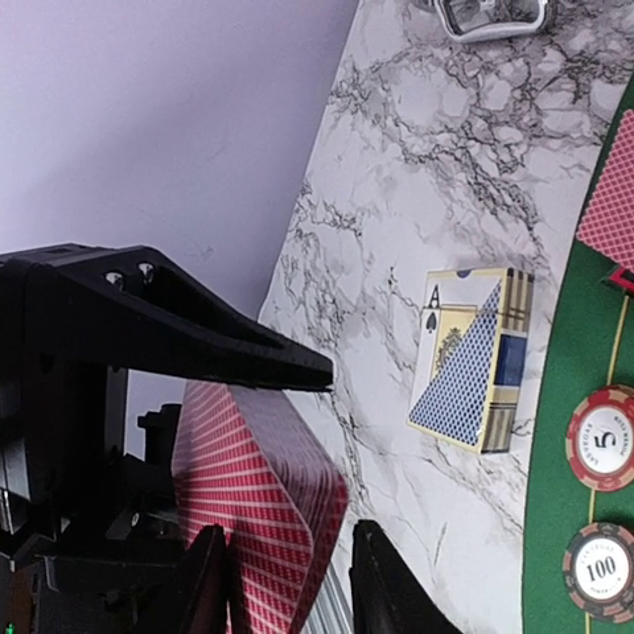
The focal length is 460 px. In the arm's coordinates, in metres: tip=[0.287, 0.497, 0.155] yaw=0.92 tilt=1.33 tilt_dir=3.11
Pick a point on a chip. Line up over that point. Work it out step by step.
Chip: at (612, 432)
Where the gripper would land: (291, 543)
Error right in the picture ≈ 0.013 m
Error up in the picture ≈ 0.025 m
Picture right, in the arm's axes = (cos(yaw), sin(yaw)) = (cos(0.92), sin(0.92)) = (0.606, 0.796)
Picture up, in the arm's axes = (-sin(yaw), cos(yaw)) = (-0.796, 0.606)
Move = error right · picture right + error up · picture up = 0.013 · (0.606, 0.796) + 0.025 · (-0.796, 0.606) = (-0.012, 0.025) m
New position = tip + move = (0.287, 0.497) + (-0.012, 0.025) = (0.275, 0.522) m
Length of the move = √((-0.012)² + 0.025²) = 0.028 m
Lined up to begin with (within 0.02 m)? 0.028 ≥ 0.02, so no
